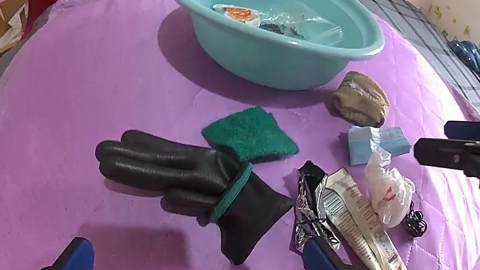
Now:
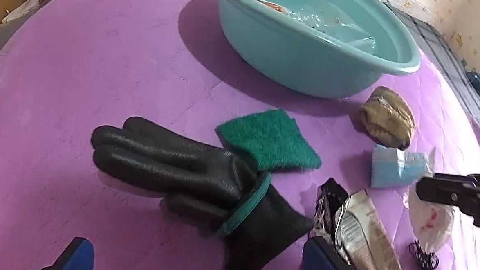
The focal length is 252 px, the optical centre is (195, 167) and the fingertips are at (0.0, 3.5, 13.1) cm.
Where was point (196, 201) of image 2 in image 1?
[189, 194]
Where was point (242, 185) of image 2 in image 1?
[228, 176]
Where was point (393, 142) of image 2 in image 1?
[368, 121]
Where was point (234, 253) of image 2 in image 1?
[229, 236]
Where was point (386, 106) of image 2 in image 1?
[357, 89]
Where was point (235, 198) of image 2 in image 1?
[222, 187]
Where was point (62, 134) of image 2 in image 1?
[68, 153]
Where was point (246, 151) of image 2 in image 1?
[228, 147]
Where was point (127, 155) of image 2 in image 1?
[128, 162]
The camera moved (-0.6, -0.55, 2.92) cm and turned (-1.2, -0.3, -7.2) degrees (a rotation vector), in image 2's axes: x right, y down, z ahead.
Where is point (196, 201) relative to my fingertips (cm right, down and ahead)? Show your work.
Match in image 1: (189, 194)
Lens distortion: small
With the camera's turn undone = (189, 194) rotated by (1.2, 0.3, 7.2) degrees = (187, 188)
Disparity in y = 188 - 201 = -13 px
Pixels from centre = 188 - 167 = 21 px
Depth = (focal length × move down - pixels from centre × move ahead) / disparity = (252 × (-0.55) - 21 × 2.92) / (-13) = (-138.6 - 61.32) / (-13) = -199.92 / (-13) = 15.4 cm
Right of the camera = (x - centre x) × depth / focal length = (196 - 195) × 15.4 / 252 = 0.1 cm
Down from the camera = (y - centre y) × depth / focal length = (201 - 167) × 15.4 / 252 = 2.1 cm
Offset = (right, down, depth) - fingertips = (0.1, 2.1, 15.4) - (0.0, 3.5, 13.1) = (0.1, -1.4, 2.3) cm
Between the fingers? no
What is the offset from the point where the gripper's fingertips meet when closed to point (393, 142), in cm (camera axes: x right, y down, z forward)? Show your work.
Match in image 1: (368, 121)
Lens distortion: too large to triangulate
Depth ≈ 21.0 cm
Right of the camera ≈ 21.5 cm
Down from the camera ≈ -2.7 cm
Offset = (right, down, depth) - fingertips = (21.5, -2.7, 21.0) - (0.0, 3.5, 13.1) = (21.5, -6.2, 7.9) cm
Between the fingers? no
